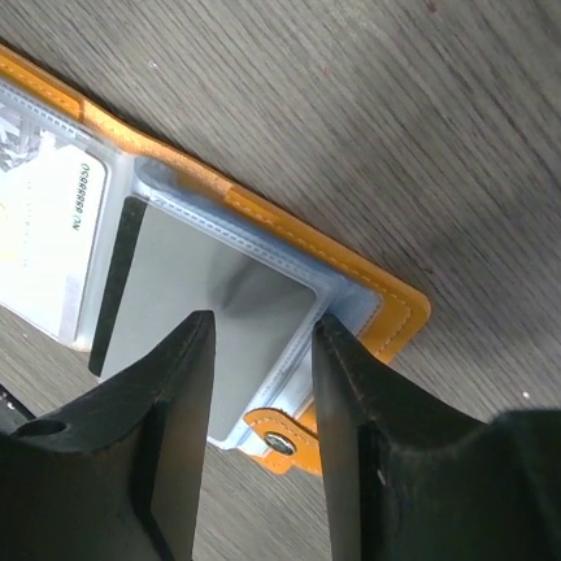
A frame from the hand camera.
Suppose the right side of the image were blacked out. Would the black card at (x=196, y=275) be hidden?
no

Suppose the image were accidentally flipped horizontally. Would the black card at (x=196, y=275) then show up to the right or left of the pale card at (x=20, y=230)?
left

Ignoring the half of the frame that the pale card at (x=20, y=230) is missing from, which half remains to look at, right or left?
left

